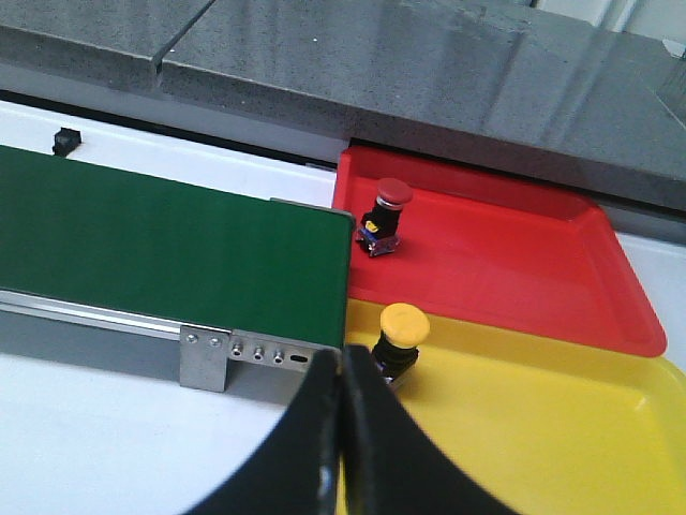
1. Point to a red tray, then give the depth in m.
<504, 269>, 0.567 m
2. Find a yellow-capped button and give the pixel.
<404, 327>
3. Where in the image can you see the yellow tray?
<557, 430>
